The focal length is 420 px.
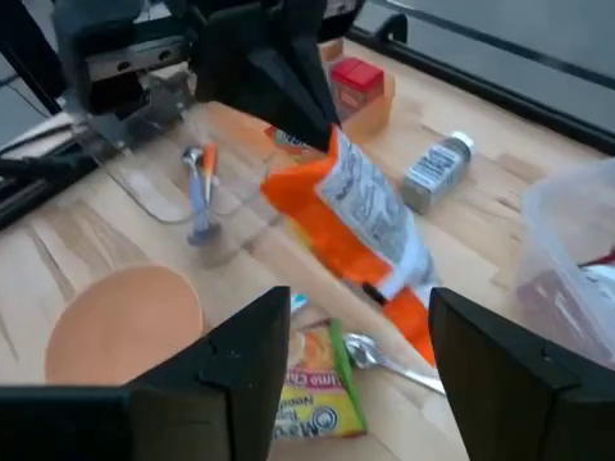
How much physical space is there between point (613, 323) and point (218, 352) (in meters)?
0.281

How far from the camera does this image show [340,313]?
1.457 feet

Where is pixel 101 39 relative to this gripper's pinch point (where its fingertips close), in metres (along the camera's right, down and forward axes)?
(-0.098, -0.096, 0.062)

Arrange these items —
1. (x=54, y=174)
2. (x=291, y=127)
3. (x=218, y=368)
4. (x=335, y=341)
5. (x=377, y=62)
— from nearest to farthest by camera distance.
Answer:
1. (x=218, y=368)
2. (x=291, y=127)
3. (x=335, y=341)
4. (x=54, y=174)
5. (x=377, y=62)

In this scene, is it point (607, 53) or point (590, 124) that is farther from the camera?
point (607, 53)

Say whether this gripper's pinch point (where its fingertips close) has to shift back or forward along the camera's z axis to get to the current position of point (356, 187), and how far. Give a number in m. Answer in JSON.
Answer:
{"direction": "forward", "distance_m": 0.077}

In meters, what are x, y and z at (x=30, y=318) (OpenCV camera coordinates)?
(-0.329, 0.104, 0.502)

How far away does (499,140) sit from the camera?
1.805ft

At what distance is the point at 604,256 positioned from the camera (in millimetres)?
362

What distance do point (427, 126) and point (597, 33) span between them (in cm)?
221.7

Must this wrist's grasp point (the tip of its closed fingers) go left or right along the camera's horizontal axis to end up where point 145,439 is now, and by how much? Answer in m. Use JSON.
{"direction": "left", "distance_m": 0.029}

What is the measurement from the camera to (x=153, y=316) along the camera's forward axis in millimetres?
443

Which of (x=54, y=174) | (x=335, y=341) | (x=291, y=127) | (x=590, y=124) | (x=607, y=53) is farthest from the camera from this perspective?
(x=607, y=53)

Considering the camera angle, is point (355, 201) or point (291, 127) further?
point (291, 127)

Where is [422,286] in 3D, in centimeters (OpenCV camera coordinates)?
(5.5, 2.7, 19.6)

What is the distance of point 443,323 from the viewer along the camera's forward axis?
0.308 ft

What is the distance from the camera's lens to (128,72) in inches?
8.05

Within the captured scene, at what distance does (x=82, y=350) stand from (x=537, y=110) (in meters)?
0.620

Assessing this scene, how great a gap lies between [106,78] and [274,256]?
0.329 metres

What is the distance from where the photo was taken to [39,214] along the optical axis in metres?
0.603

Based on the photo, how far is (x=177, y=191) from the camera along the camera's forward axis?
22.96 inches

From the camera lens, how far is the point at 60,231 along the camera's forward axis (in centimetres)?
57.7

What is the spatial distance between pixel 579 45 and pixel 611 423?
8.671ft

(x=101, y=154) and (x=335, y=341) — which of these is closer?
(x=335, y=341)

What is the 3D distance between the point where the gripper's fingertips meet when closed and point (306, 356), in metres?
0.291

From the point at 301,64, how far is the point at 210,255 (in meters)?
0.339

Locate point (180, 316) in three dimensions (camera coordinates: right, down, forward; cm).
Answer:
(-13.2, 9.0, 43.5)
